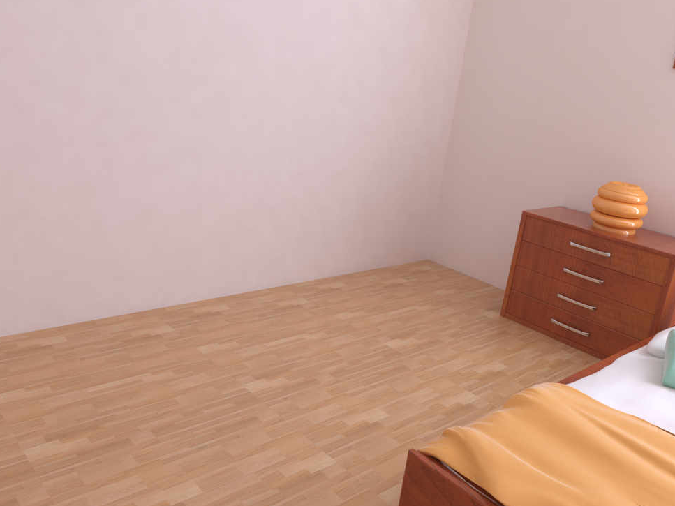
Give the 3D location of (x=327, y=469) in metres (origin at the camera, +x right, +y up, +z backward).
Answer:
(-0.03, -0.71, -2.03)

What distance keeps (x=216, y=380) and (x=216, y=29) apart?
1.57 meters

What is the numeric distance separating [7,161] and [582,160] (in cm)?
291

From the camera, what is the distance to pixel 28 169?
8.08 ft

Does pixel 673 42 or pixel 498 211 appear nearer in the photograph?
pixel 673 42

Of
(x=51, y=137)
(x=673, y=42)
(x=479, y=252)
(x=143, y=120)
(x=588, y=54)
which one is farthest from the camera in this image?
(x=479, y=252)

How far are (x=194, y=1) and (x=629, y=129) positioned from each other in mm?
2309

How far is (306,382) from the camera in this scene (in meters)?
2.55

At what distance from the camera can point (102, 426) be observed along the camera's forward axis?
6.86ft

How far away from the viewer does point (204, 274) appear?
3.19 m

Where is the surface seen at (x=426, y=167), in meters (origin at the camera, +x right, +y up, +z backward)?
(0.59, 0.57, -4.11)

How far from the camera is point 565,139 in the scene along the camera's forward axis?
358 centimetres

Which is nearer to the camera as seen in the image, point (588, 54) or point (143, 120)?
point (143, 120)

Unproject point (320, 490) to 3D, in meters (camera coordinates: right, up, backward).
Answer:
(-0.05, -0.74, -1.93)

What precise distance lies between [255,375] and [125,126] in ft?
3.97

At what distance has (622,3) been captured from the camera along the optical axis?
3262 mm

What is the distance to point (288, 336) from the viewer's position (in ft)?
9.65

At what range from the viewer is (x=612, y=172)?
11.2 feet

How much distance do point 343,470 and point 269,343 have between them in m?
0.93

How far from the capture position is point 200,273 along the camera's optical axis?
3.17 meters

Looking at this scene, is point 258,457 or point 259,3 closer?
point 258,457

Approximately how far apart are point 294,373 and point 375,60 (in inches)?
74.4

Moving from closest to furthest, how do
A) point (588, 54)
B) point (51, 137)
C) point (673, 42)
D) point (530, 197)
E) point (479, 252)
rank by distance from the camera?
1. point (51, 137)
2. point (673, 42)
3. point (588, 54)
4. point (530, 197)
5. point (479, 252)
